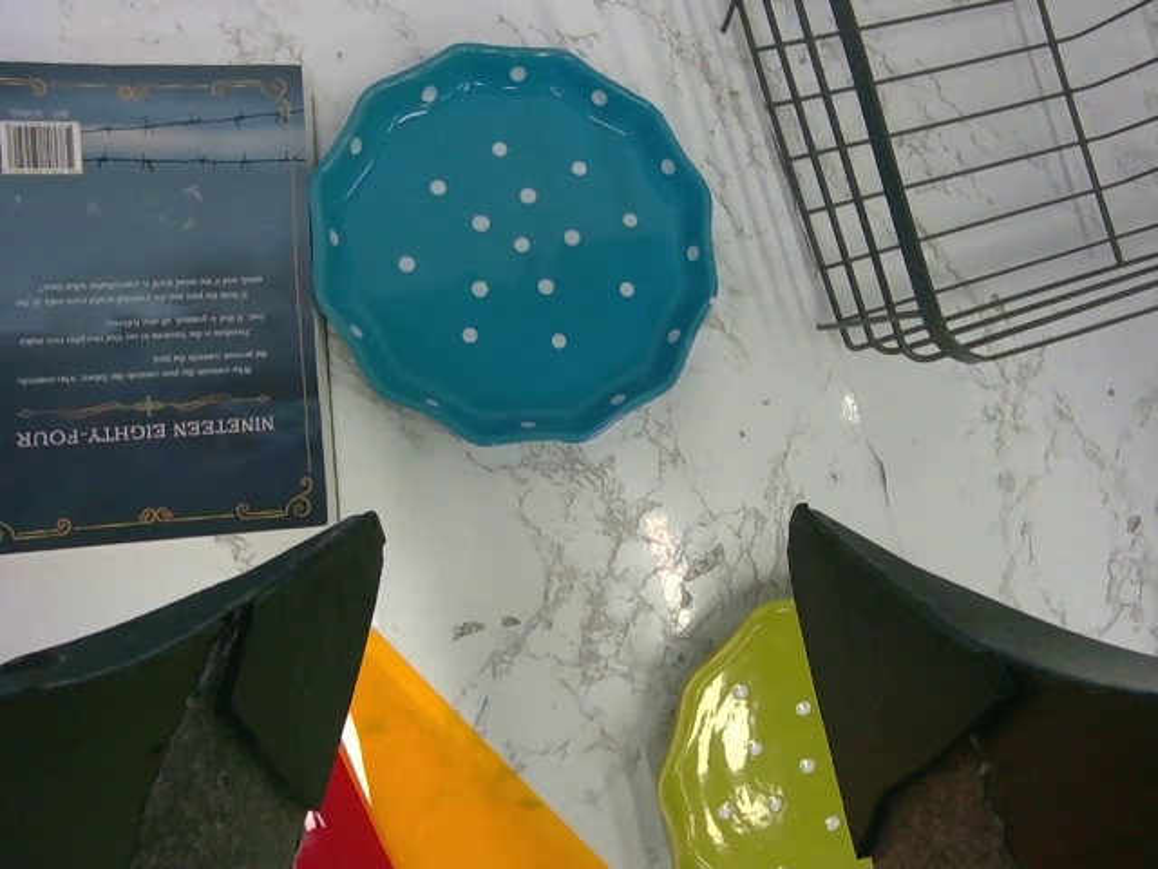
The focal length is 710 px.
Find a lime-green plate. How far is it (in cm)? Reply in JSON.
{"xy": [749, 795], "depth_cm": 36.3}
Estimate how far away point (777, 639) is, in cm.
36.8
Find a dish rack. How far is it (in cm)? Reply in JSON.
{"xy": [967, 149], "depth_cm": 42.3}
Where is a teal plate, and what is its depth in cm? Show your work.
Position in the image: (512, 209)
Edge pixels: (314, 248), (710, 238)
Size in pixels = sqrt((710 - 314)^2 + (248 - 238)^2) = 396 px
Physical size: about 19.0 cm
Distance from the camera = focal length * physical size / size in pixels = 710 * 19.0 / 396 = 34.1 cm
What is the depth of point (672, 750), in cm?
34.2
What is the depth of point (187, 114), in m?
0.317
